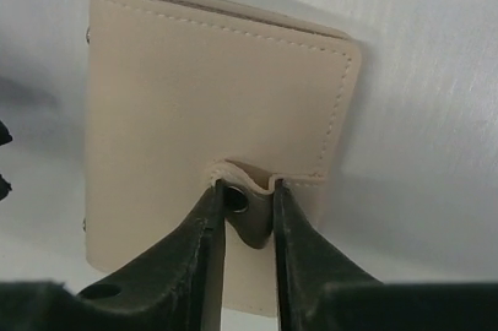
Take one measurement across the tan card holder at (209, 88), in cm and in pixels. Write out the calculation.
Real size ~ 7.8 cm
Edge pixels: (87, 124), (338, 134)
Size in the image = sqrt((338 - 87)**2 + (134 - 124)**2) = 251 px
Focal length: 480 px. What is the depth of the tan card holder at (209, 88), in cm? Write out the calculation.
Distance from the camera = focal length * real size / size in the image = 480 * 7.8 / 251 = 14.9 cm
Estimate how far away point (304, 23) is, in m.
0.14
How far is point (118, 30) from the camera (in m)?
0.14
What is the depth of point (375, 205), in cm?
15.5
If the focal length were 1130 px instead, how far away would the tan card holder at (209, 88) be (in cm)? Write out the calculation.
Distance from the camera = focal length * real size / size in the image = 1130 * 7.8 / 251 = 35.1 cm
